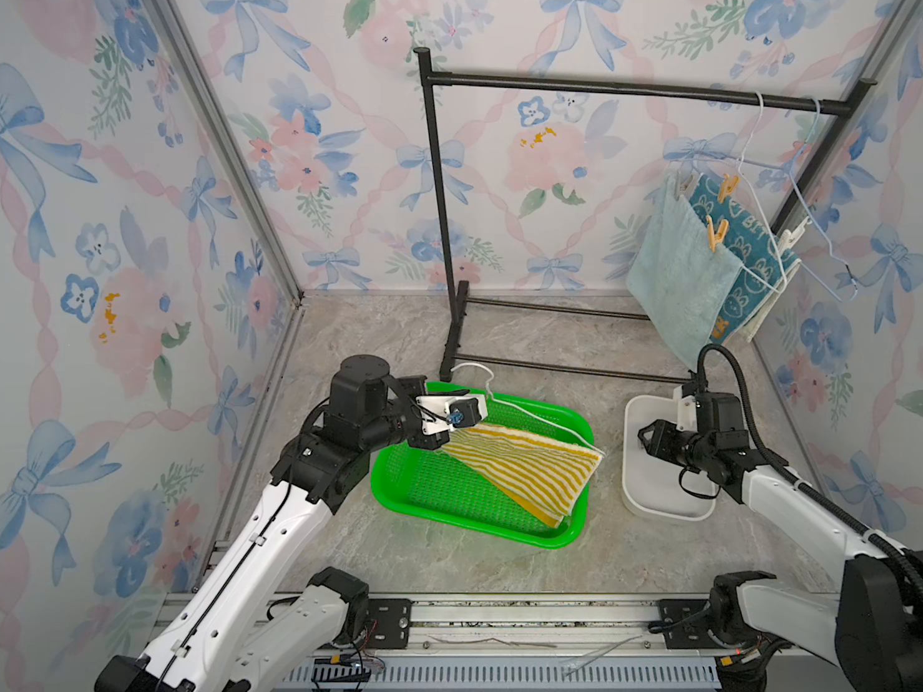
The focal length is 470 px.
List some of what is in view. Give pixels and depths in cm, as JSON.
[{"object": "black clothes rack", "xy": [452, 307], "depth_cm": 110.4}, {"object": "white clothespin", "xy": [788, 237], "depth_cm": 75.0}, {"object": "teal patterned towel", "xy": [729, 216], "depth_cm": 85.3}, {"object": "white hanger", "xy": [764, 214], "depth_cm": 70.2}]
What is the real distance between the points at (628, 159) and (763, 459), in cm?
66.4
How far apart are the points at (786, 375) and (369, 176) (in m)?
1.06
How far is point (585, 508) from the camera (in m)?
0.79
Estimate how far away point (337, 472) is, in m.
0.50
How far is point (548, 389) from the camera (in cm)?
105.1
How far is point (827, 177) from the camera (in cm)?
96.3
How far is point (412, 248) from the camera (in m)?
1.17
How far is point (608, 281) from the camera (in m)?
1.25
